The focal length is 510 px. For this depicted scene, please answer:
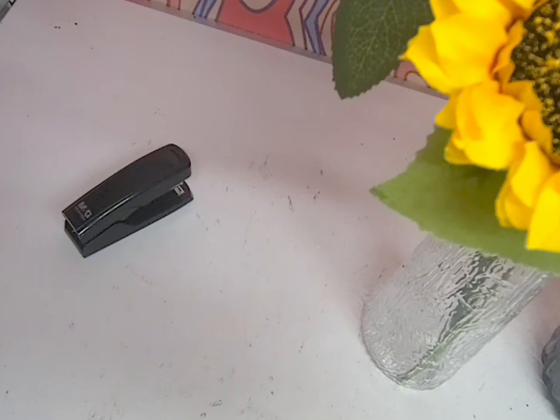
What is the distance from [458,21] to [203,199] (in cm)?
36.1

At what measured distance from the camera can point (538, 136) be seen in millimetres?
108

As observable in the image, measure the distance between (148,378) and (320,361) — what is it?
0.13 metres

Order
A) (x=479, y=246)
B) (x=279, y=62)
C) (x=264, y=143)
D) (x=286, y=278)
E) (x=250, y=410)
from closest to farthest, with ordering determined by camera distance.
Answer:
(x=479, y=246), (x=250, y=410), (x=286, y=278), (x=264, y=143), (x=279, y=62)

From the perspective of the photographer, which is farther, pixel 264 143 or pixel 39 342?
pixel 264 143

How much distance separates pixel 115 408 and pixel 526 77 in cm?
31.7

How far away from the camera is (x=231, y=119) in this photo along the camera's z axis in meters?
0.52

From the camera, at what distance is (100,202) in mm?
381

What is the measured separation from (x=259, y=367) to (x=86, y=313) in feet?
0.43

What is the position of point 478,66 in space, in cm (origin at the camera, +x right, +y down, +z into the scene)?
(4.4, -2.9, 11.1)

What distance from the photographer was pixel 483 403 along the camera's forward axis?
39.6 cm

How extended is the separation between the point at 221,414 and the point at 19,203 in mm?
220

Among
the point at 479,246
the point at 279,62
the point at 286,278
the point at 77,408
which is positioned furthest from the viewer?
the point at 279,62

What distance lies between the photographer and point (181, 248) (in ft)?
1.37

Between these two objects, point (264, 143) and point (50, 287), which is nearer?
point (50, 287)

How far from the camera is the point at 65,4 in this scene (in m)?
0.55

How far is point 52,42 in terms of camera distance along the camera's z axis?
51.7cm

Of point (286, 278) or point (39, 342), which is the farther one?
point (286, 278)

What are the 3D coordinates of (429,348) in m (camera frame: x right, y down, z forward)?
(0.105, 0.091, 0.350)

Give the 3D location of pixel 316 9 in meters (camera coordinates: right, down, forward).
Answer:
(0.044, -0.218, 0.603)

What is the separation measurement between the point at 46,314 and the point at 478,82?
1.116 feet

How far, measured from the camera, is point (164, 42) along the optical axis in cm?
55.8

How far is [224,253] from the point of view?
0.42m
